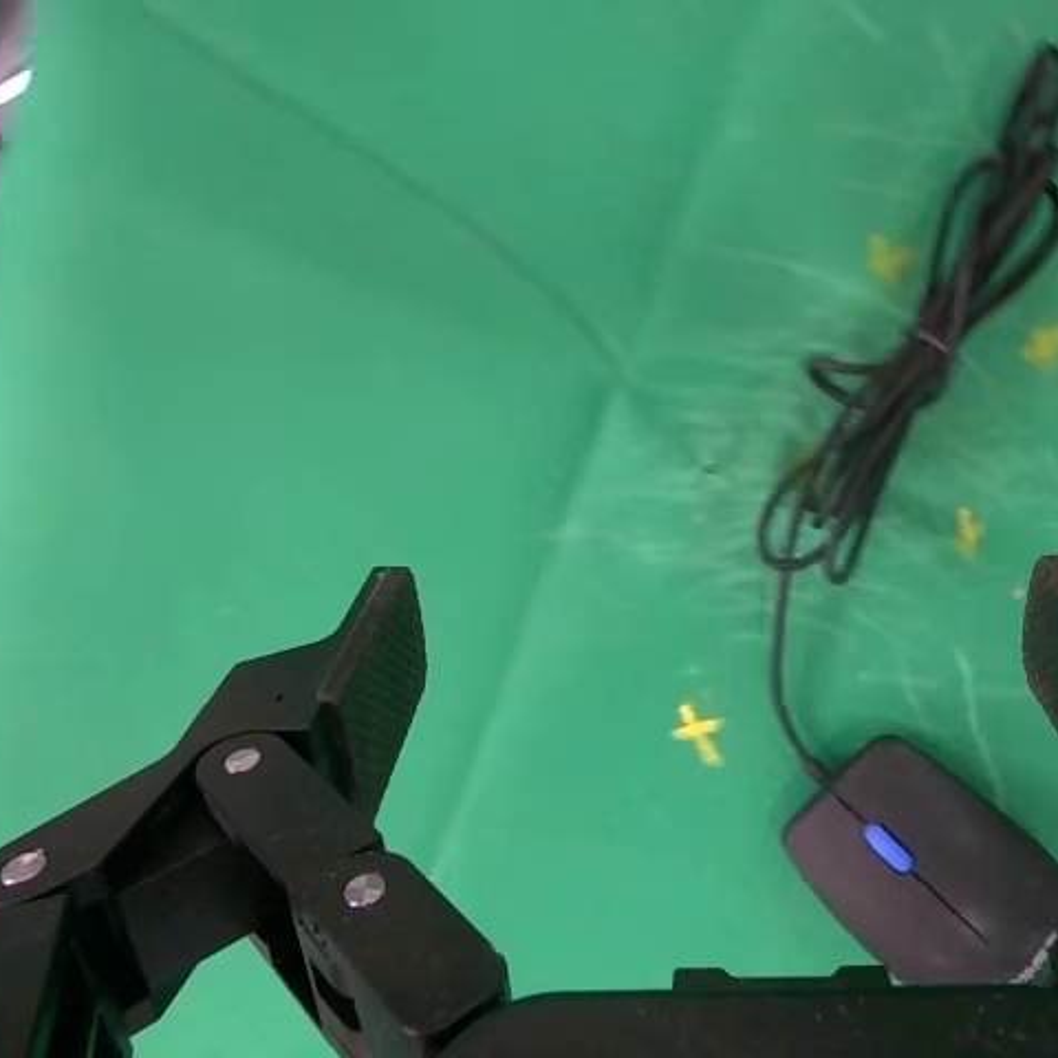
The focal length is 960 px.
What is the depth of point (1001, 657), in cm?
29.4
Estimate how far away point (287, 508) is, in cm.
25.0
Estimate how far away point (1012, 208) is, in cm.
25.2
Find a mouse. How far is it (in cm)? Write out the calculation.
Pixel: (935, 856)
Edges: (862, 947), (997, 811)
Size in pixels = √((997 - 862)² + (947 - 811)²) = 192 px
Actual size ≈ 6.0 cm
Distance from the camera = focal length · actual size / size in pixels = 960 · 6.0 / 192 = 30.0 cm
